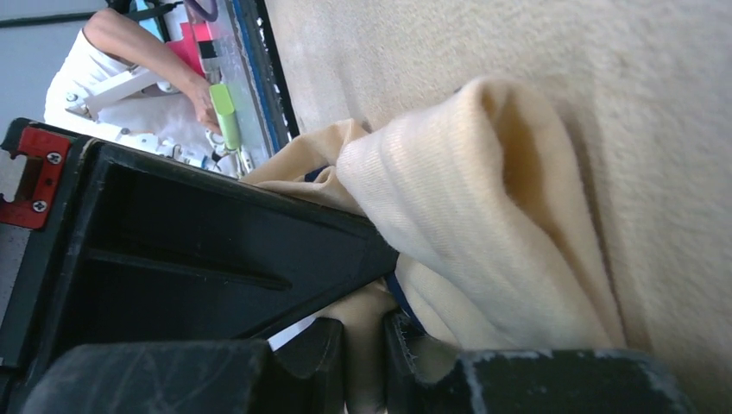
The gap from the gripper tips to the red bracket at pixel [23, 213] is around 4.1 inches.
